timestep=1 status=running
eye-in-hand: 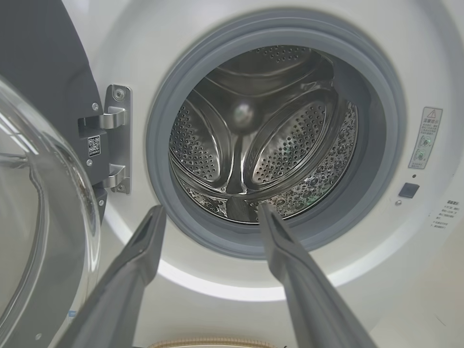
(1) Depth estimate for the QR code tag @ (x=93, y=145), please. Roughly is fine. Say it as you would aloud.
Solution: twenty-one centimetres
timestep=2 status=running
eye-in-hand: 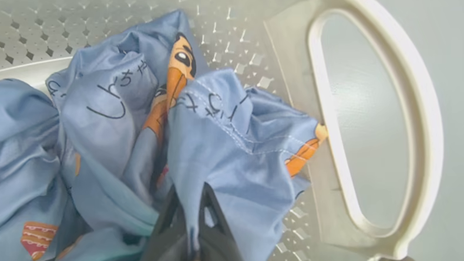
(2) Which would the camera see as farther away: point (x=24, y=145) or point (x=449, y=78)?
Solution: point (x=449, y=78)
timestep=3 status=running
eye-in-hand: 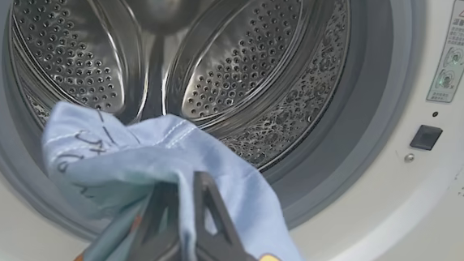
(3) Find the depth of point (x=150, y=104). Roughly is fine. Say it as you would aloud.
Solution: fifty-eight centimetres
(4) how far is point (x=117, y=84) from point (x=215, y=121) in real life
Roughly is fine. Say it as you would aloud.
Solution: sixteen centimetres
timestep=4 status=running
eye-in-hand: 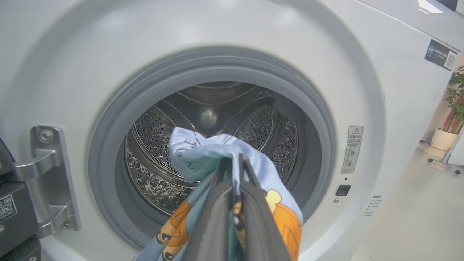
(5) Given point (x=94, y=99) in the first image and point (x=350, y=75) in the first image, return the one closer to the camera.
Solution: point (x=94, y=99) in the first image
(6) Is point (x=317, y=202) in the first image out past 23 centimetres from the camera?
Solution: yes
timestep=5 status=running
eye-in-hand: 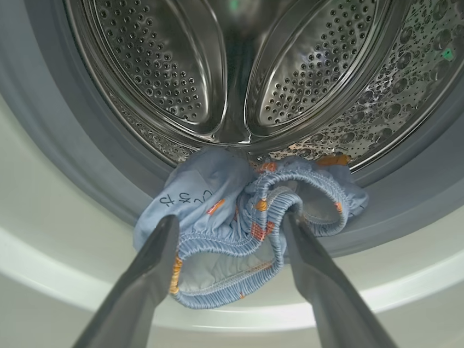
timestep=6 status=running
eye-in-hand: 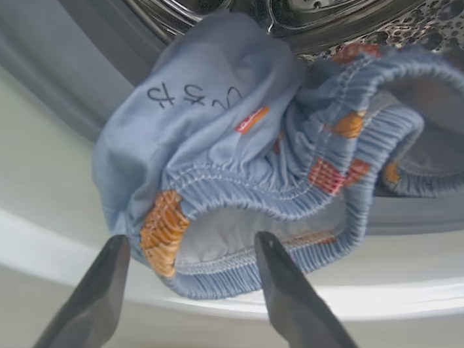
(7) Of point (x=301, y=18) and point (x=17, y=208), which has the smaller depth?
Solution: point (x=17, y=208)
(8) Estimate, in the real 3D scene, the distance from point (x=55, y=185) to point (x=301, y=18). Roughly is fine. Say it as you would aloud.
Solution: thirty-four centimetres
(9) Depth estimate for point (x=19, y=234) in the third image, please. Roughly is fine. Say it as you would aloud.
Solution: thirty centimetres
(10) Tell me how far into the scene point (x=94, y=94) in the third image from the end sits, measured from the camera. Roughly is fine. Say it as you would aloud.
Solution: fifteen centimetres
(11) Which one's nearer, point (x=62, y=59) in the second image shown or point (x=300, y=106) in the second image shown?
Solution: point (x=300, y=106) in the second image shown
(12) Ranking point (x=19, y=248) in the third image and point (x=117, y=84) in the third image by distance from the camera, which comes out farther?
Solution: point (x=117, y=84) in the third image
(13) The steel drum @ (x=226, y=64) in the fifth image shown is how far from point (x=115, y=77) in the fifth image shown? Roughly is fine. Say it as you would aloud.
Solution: seventeen centimetres
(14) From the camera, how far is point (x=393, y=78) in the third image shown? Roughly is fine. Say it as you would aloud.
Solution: thirty centimetres
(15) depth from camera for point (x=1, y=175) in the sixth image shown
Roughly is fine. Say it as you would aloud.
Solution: twelve centimetres
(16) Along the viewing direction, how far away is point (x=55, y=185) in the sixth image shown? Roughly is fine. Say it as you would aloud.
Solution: thirteen centimetres
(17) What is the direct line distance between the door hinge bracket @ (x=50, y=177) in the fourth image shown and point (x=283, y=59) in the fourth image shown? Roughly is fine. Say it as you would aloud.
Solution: twenty-six centimetres
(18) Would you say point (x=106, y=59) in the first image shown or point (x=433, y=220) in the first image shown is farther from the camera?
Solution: point (x=433, y=220) in the first image shown
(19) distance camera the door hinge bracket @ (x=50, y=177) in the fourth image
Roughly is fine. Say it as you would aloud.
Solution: seventeen centimetres
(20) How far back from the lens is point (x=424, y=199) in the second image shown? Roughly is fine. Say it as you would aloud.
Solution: twelve centimetres
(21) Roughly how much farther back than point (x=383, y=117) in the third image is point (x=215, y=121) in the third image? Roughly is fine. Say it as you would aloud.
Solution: twenty-nine centimetres
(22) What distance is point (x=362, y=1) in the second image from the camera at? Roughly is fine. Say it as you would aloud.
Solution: eleven centimetres
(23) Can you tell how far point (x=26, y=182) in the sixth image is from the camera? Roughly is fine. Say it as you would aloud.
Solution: twelve centimetres
